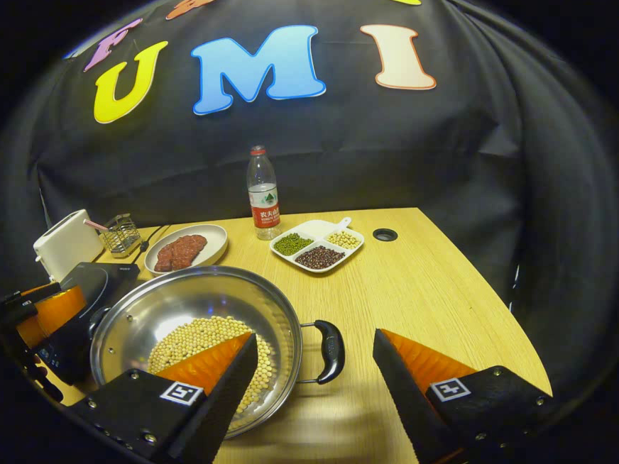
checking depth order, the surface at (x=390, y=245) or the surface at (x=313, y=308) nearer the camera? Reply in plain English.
The surface at (x=313, y=308) is nearer the lens.

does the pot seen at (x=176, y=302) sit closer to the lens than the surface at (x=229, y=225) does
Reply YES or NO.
YES

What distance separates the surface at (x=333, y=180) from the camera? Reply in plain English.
Roughly 0.574 m from the viewpoint.

